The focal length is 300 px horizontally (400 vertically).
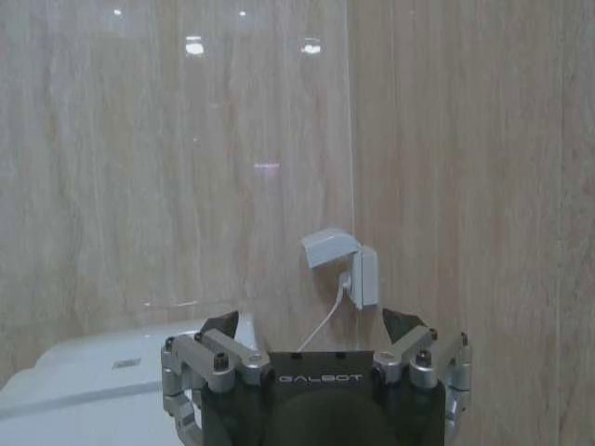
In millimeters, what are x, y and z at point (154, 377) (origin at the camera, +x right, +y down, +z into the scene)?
(-222, 173, 455)

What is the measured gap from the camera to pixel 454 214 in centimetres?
40.1

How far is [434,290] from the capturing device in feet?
1.498

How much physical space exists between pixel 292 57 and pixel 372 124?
0.251 m

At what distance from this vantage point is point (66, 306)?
69.4 cm

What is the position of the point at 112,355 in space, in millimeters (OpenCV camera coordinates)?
(-315, 163, 502)

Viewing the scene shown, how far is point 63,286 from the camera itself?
0.692 meters

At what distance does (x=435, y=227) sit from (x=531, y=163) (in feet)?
0.541

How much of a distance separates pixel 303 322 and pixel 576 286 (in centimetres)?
58.7

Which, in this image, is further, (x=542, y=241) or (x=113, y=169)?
(x=113, y=169)

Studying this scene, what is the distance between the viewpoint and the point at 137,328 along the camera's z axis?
72.2cm

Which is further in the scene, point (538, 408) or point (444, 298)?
point (444, 298)

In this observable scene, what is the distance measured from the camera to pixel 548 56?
0.267 m

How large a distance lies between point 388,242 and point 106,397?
516 millimetres

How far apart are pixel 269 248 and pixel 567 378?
1.941 feet

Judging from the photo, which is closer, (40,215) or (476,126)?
(476,126)

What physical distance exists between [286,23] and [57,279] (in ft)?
2.325

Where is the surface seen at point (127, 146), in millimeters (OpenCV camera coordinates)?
(-403, -142, 699)

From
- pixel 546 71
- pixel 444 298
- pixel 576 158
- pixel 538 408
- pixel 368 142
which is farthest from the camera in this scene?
pixel 368 142

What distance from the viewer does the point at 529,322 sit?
0.299 meters

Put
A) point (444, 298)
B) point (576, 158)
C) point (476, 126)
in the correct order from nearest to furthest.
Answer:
1. point (576, 158)
2. point (476, 126)
3. point (444, 298)

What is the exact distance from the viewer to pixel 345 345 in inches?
30.81

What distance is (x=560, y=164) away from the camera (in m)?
0.261
